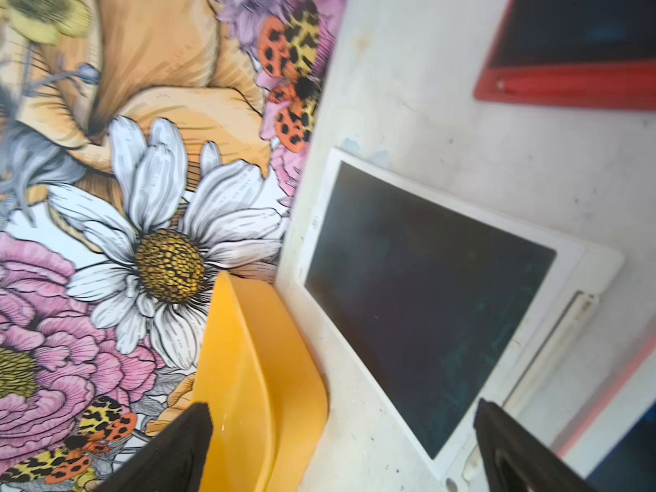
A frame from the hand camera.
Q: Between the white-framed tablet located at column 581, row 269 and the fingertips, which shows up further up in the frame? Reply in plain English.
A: In the frame, the white-framed tablet located at column 581, row 269 appears further up.
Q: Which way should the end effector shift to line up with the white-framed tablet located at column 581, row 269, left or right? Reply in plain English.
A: I'd say right.
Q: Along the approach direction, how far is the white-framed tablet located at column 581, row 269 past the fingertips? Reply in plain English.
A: Around 50 mm forward.
